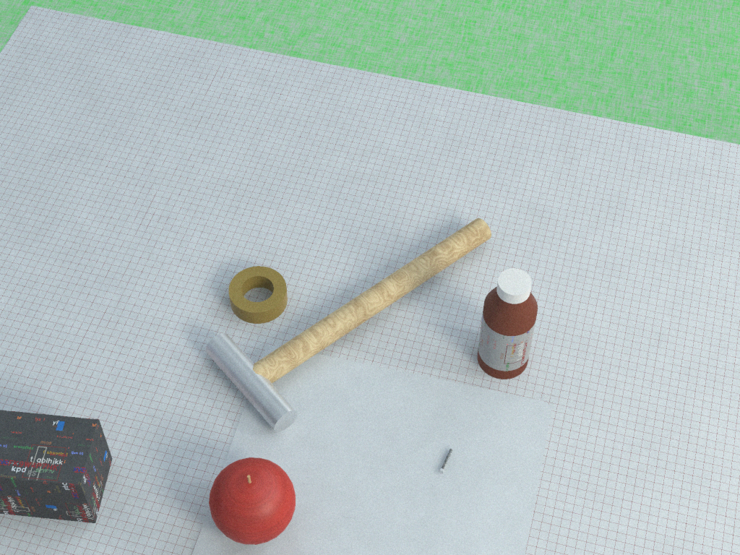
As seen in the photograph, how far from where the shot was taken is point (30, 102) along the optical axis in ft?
4.635

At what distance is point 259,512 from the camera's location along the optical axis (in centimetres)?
104.2

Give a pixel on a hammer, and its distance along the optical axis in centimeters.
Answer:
(333, 327), 119.9 centimeters

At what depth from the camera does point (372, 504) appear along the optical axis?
111.3cm

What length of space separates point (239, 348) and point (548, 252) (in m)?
0.336

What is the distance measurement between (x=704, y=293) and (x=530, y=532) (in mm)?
326

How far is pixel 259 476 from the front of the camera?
1.054 metres

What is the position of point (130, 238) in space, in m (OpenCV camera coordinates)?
(-0.248, -0.041, 1.296)

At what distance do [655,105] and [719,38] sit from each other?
0.253 metres

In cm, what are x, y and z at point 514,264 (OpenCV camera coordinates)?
(14.7, -1.4, 127.7)

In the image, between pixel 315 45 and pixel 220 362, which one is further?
pixel 315 45

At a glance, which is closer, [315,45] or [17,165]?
[17,165]

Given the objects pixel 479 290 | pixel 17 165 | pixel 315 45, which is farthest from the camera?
pixel 315 45

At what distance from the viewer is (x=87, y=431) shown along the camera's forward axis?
3.527 ft

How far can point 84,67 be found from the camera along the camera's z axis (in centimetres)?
144.7

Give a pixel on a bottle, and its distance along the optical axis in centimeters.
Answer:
(507, 326), 112.4 centimeters

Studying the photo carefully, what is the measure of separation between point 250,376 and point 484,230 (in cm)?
28.9

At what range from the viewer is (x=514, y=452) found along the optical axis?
114.5cm

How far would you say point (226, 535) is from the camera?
3.488ft
